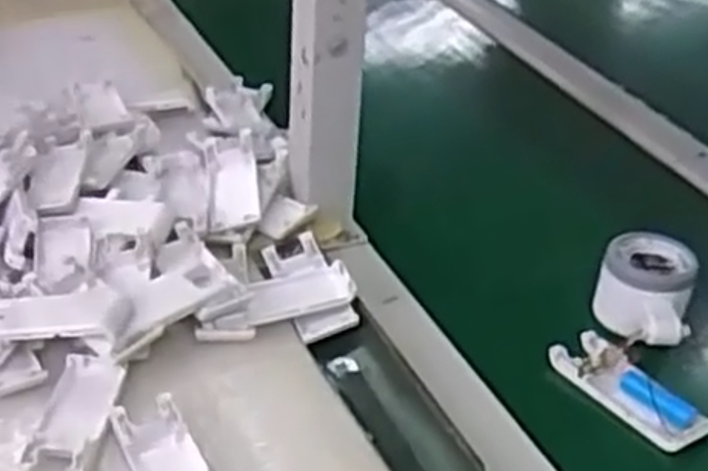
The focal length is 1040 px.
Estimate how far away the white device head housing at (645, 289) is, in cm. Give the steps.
Edge pixels: (645, 231), (645, 345)
Real span: about 7.6 cm
Span in the image = 345 - 231 = 114 px
Distance = focal length * real span / span in the image = 1040 * 7.6 / 114 = 69.3 cm
